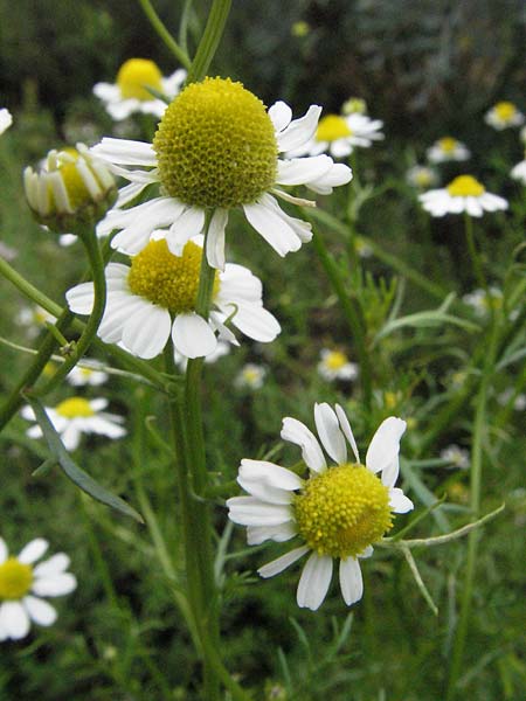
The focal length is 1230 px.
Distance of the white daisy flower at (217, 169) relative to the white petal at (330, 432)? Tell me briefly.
approx 2.2 cm
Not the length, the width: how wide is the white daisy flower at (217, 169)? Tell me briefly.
Close to 1.8 cm.
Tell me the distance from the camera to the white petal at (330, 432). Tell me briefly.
It's about 9.5 cm away.
